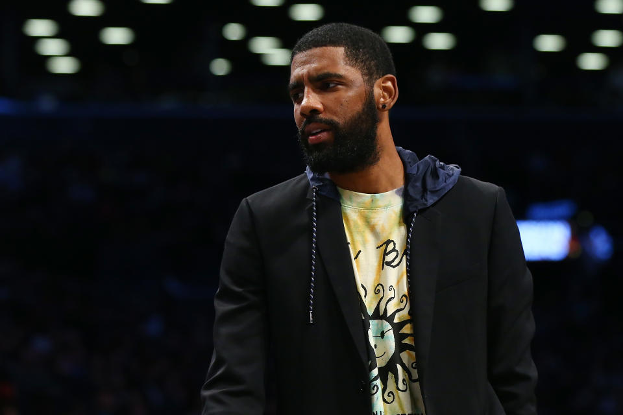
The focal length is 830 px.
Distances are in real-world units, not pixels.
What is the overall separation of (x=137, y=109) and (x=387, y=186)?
11.5 meters

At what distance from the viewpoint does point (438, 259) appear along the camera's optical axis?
206cm

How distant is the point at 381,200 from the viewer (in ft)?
7.02

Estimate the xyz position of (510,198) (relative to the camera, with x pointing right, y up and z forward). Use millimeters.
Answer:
(3422, 162, 14258)

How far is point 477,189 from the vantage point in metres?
2.17

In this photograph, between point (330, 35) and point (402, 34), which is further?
point (402, 34)

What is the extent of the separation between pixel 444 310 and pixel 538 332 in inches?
456

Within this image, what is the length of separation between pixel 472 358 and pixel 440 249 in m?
0.28

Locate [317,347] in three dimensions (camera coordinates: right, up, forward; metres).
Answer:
(0.01, -0.34, 2.03)

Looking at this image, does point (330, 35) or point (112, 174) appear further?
point (112, 174)

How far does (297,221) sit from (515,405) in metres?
0.72

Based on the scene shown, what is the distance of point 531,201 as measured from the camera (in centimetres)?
1435

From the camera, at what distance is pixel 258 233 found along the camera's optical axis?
83.8 inches

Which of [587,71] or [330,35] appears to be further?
[587,71]

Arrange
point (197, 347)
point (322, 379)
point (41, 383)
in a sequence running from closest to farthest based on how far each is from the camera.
point (322, 379) → point (41, 383) → point (197, 347)

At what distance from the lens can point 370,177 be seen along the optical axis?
2.15 m

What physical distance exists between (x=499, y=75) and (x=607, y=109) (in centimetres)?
186

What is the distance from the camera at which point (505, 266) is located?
83.0 inches

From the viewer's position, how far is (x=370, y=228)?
213 cm

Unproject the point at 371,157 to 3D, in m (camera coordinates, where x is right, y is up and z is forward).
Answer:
(0.15, 0.13, 2.12)

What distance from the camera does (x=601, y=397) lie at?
401 inches

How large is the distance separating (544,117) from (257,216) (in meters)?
12.3

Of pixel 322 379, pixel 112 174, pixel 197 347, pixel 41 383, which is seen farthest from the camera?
pixel 112 174
